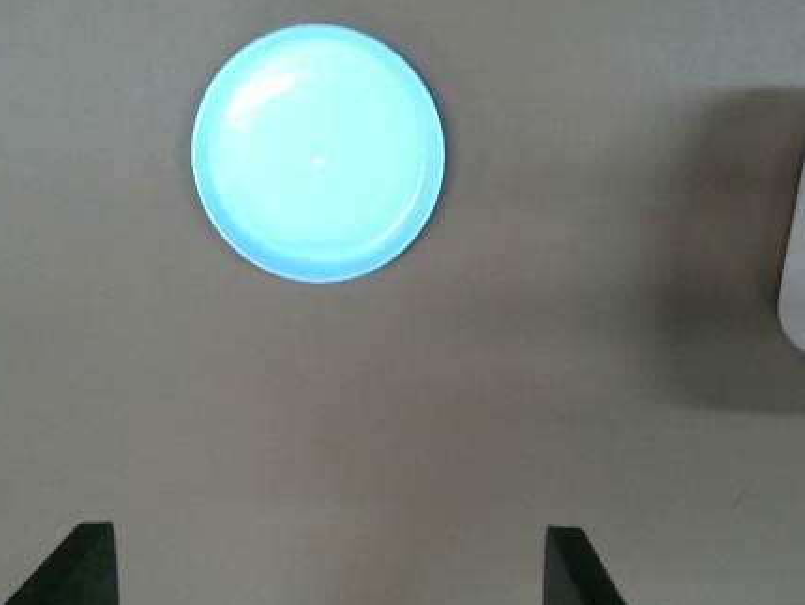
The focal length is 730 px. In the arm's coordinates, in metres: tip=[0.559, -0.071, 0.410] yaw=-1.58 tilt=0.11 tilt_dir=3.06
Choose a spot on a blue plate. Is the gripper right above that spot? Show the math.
Blue plate: at (318, 156)
Spot straight below the gripper: (366, 272)
Gap right in the picture ~ -0.034 m
Gap up in the picture ~ 0.087 m
Picture right, in the arm's axes = (cos(yaw), sin(yaw)) = (cos(-1.58), sin(-1.58)) = (-0.009, -1.000)
Picture up, in the arm's axes = (-sin(yaw), cos(yaw)) = (1.000, -0.009)
Move = gap right * picture right + gap up * picture up = -0.034 * (-0.009, -1.000) + 0.087 * (1.000, -0.009) = (0.087, 0.033) m
Target = tip + move = (0.559, -0.071) + (0.087, 0.033) = (0.646, -0.038) m
Distance to move = sqrt(0.087**2 + 0.033**2) = 0.093 m
Lined up (within 0.02 m)? 0.093 >= 0.02, so no
